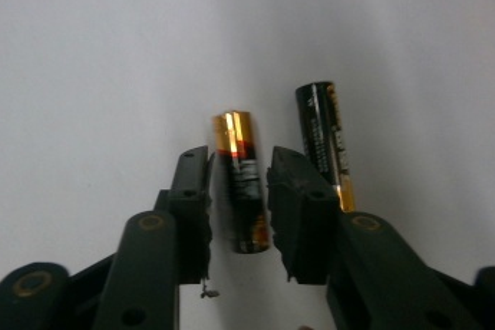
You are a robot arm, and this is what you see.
Input: What is the true length of the battery at (238, 180), not its size in pixels in m?
Output: 0.051
Input: How far is the battery at (238, 180) from where the picture was taken in m?
Output: 0.101
